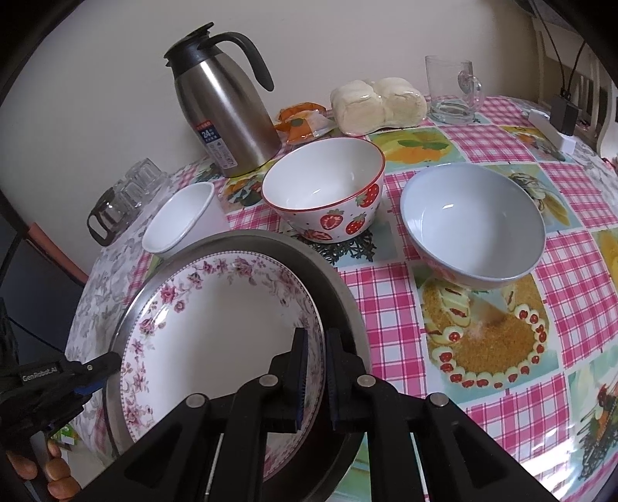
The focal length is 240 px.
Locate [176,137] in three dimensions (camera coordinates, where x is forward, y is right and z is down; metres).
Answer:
(0.476, -0.361, -0.357)

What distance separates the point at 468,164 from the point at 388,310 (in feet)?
0.471

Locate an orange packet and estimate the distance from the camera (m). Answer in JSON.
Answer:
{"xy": [301, 123], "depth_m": 0.329}

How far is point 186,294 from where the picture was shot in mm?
192

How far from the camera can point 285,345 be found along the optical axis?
0.163 m

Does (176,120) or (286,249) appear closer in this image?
(286,249)

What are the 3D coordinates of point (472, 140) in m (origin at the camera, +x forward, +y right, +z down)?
(0.245, 0.230, -0.190)

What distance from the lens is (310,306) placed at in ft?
0.452

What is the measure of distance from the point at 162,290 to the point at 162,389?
9.1cm

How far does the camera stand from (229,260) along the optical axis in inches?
7.20

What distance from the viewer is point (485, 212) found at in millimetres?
161

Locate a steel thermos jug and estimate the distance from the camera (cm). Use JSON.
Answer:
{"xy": [223, 104], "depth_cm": 27.0}

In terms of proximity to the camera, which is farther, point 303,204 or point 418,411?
point 303,204

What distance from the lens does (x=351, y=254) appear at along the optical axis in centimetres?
21.1

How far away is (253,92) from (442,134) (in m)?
0.299

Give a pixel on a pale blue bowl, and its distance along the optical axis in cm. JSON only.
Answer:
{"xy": [471, 219], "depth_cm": 16.6}

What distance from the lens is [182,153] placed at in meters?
0.520

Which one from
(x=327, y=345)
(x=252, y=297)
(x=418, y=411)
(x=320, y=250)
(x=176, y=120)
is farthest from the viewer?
(x=176, y=120)

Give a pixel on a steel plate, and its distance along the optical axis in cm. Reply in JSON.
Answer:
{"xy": [339, 293], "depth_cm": 13.3}

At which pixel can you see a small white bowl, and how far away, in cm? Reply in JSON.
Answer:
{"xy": [177, 219], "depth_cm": 28.8}

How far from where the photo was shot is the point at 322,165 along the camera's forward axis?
0.781 feet

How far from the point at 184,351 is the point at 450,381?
0.701 ft

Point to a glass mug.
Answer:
[451,89]
